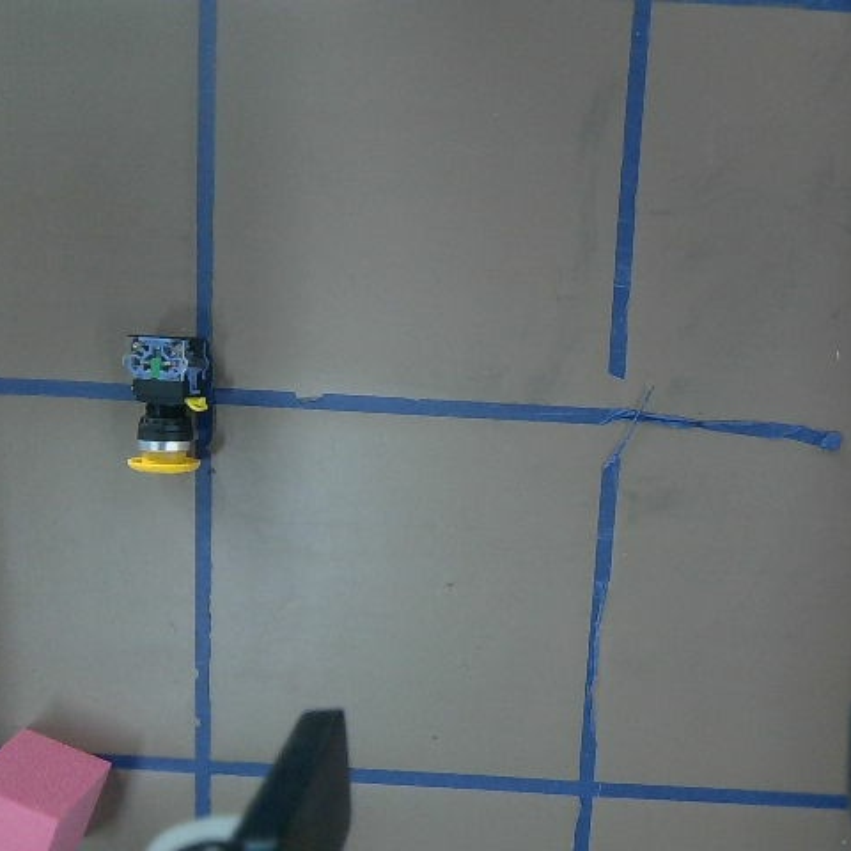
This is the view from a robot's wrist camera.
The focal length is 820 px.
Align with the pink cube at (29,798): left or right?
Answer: left
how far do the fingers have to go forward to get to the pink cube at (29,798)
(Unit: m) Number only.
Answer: 0.282
